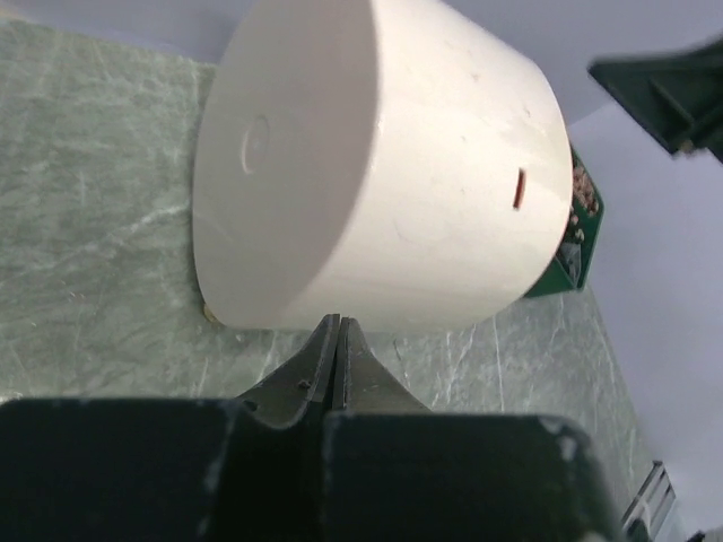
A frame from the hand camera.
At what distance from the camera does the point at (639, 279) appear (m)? 0.853 m
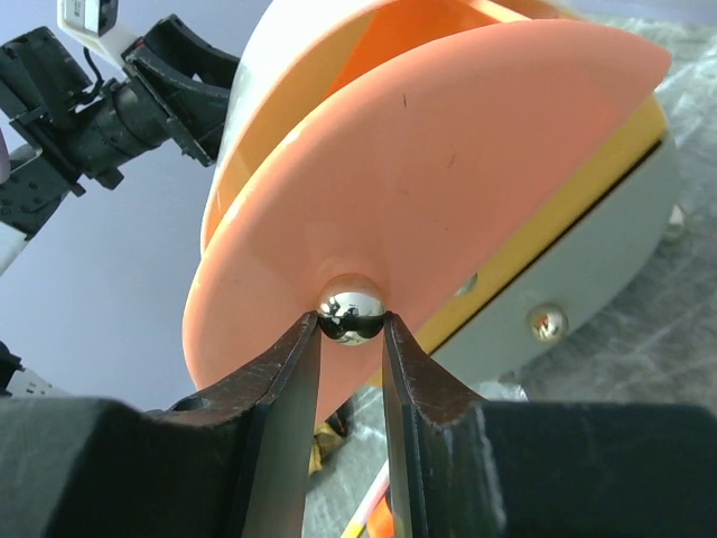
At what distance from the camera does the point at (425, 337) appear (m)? 0.262 m
